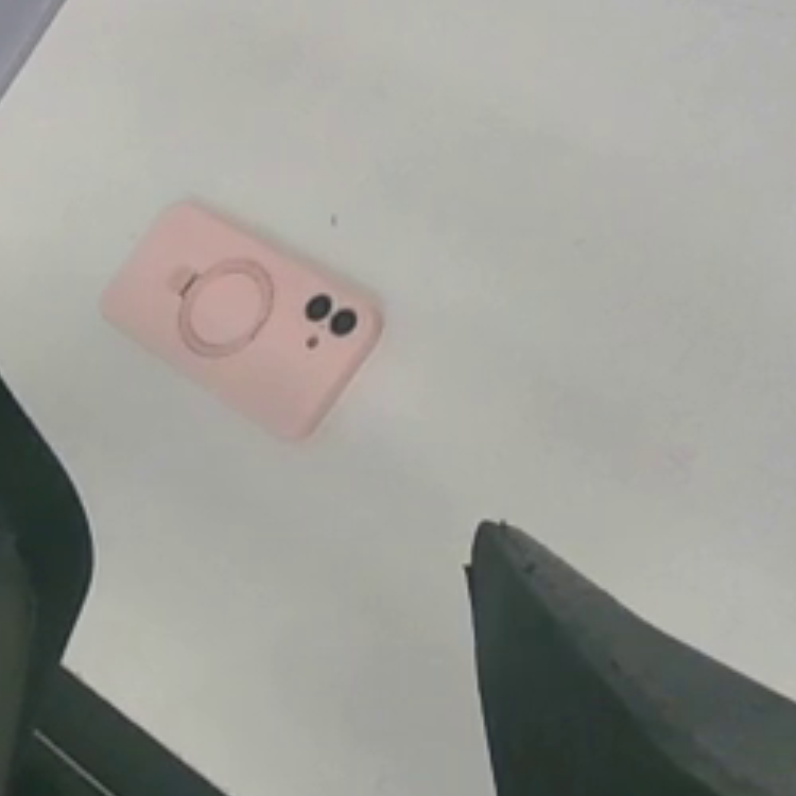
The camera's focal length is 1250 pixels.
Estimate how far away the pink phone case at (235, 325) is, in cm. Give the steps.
Real span ≈ 8.2 cm
Endpoints: (198, 380), (286, 251)
Span in the image = √((286 - 198)² + (380 - 251)²) = 156 px
Depth = focal length × real span / span in the image = 1250 × 8.2 / 156 = 65.7 cm
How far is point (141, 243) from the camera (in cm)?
71.1
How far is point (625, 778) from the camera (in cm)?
8.6
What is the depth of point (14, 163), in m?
0.80
